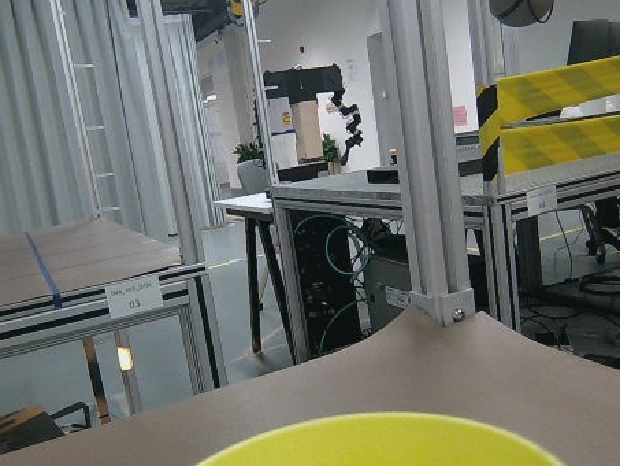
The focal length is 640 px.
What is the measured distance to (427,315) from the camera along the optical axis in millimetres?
449

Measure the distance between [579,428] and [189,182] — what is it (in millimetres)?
786

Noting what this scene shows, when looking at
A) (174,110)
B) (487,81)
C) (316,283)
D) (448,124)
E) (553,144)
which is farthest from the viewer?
(316,283)

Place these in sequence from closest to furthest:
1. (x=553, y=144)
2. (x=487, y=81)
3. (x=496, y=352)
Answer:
(x=496, y=352), (x=487, y=81), (x=553, y=144)

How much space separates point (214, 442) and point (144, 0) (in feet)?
2.581

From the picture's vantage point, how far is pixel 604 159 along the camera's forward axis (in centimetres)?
146.6

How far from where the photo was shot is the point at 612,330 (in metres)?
2.376

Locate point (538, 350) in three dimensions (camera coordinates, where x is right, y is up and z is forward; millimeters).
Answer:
(140, -72, 389)

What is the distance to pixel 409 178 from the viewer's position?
1.421 feet

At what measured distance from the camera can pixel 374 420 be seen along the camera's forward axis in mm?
231

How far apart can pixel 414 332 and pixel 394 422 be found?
21.5 cm

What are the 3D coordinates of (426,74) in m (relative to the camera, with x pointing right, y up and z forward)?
(0.077, 0.105, 0.425)

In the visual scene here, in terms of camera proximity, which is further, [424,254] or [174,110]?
[174,110]

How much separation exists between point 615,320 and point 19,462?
254.1cm

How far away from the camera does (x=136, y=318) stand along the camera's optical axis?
0.972 metres

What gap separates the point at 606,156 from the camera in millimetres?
1459

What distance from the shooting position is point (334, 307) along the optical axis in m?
2.478

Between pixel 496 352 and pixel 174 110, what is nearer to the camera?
pixel 496 352

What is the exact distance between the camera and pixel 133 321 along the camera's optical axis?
0.973m

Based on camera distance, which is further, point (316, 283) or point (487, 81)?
point (316, 283)

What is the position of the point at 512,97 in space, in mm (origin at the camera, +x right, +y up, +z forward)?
(406, 270, 1289)

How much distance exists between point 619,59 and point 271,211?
1283 millimetres

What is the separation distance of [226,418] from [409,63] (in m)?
0.251
